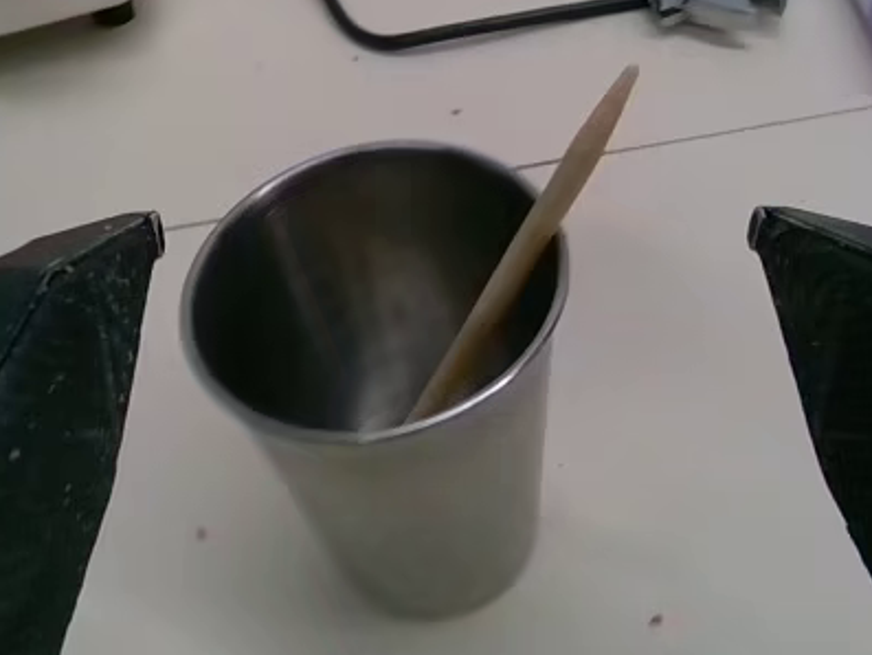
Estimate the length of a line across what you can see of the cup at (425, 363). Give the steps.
True span ≈ 9.0 cm
Opposite edges: (283, 173), (539, 517)
Apparent span = √((539 - 283)² + (517 - 173)²) = 429 px
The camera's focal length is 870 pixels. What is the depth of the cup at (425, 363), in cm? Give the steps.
Distance = focal length × true span / apparent span = 870 × 9.0 / 429 = 18.3 cm
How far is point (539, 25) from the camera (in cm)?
35.9
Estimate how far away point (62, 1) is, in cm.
34.8
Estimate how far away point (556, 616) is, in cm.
18.5
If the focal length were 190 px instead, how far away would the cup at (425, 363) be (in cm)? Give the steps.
Distance = focal length × true span / apparent span = 190 × 9.0 / 429 = 4.0 cm
